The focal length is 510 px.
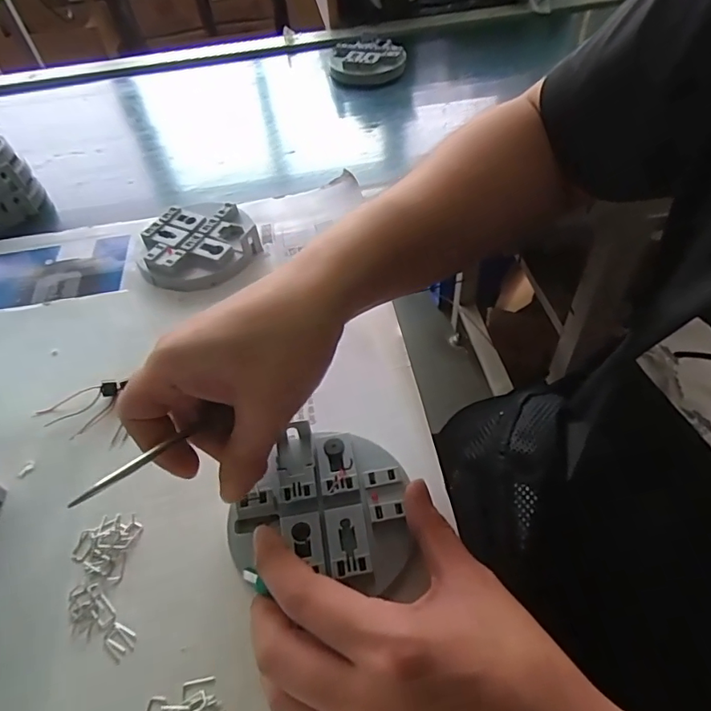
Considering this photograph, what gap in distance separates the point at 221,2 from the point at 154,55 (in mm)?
1743

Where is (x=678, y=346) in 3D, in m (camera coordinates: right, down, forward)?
(0.156, -0.004, 0.246)

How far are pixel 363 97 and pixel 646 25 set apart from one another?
46.7 centimetres

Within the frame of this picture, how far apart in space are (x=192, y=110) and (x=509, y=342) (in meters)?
0.771

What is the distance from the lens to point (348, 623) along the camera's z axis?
195 mm

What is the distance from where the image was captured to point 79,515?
12.11 inches

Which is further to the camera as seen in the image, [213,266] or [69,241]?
[69,241]

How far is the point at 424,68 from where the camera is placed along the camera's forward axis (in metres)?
0.789

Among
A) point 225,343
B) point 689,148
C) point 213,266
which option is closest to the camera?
point 225,343

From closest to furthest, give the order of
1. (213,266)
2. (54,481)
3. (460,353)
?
(54,481) → (213,266) → (460,353)

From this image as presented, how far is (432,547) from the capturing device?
0.244 metres

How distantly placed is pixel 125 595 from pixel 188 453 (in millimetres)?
89

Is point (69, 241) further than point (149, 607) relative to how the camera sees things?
Yes

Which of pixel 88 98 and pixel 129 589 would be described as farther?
pixel 88 98

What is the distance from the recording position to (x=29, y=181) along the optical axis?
52.8 cm

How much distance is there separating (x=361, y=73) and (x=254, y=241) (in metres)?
0.366

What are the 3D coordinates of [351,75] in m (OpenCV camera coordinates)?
(-0.005, -0.368, 0.670)

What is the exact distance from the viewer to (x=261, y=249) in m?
0.448

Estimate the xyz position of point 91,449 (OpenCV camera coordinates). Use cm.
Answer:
(-17.3, 6.2, 33.5)

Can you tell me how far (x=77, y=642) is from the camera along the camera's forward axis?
0.261 meters

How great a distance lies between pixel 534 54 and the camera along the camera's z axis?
807mm

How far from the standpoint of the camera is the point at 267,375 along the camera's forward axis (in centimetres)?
24.1

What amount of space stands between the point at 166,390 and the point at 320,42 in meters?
0.722
